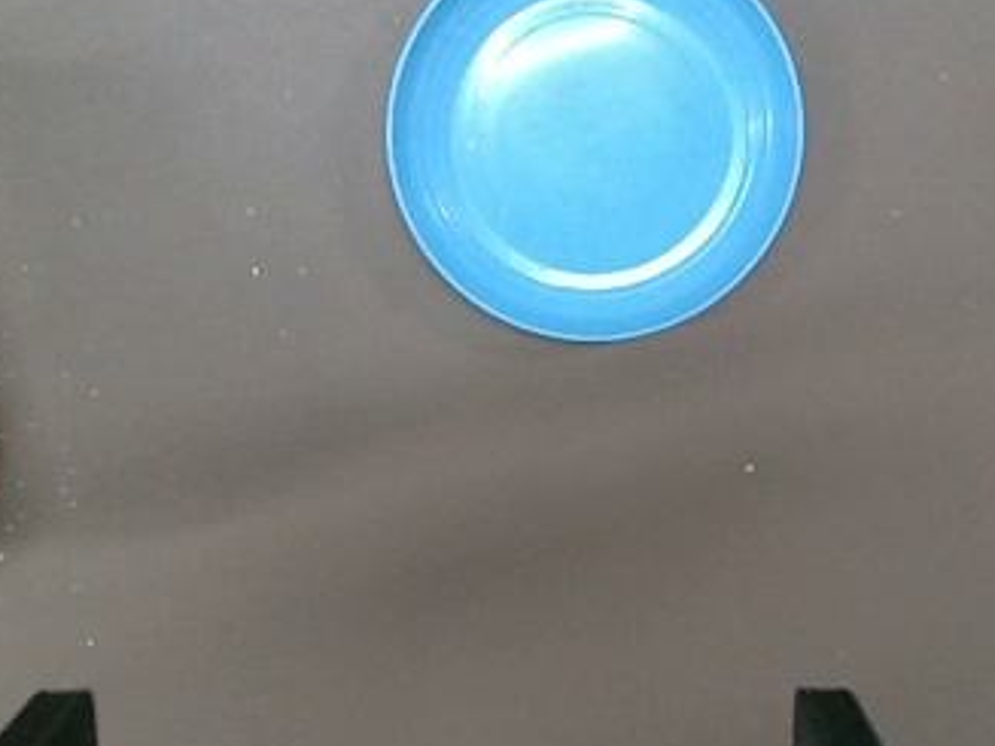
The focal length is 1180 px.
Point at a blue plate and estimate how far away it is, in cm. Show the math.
Location: (597, 111)
Opposite edges: (391, 132), (801, 132)
Size in pixels = 801 − 391 = 410 px
Real size ≈ 19.6 cm
Depth = focal length × real size / size in pixels = 1180 × 19.6 / 410 = 56.4 cm
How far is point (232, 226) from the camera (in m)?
0.584
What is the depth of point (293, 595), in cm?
60.8
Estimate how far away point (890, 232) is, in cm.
59.3
